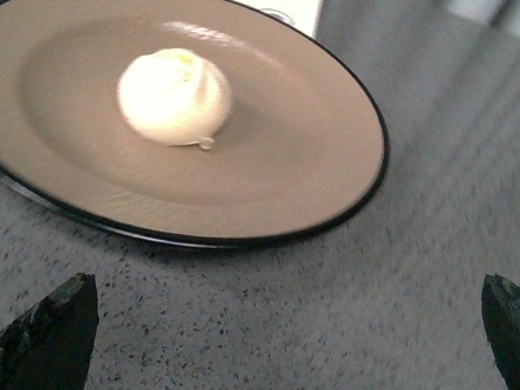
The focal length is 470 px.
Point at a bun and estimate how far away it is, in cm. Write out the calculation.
Position in the image: (174, 97)
Endpoints: (125, 71), (222, 124)
Size in the image = √((222 − 125)² + (124 − 71)²) = 111 px
True size ≈ 5.6 cm
Distance = focal length × true size ÷ size in the image = 470 × 5.6 ÷ 111 = 23.7 cm
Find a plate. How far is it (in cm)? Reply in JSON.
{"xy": [41, 72], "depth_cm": 24.1}
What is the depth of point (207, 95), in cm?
23.1
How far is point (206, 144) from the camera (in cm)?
24.5
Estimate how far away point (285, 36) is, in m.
0.314
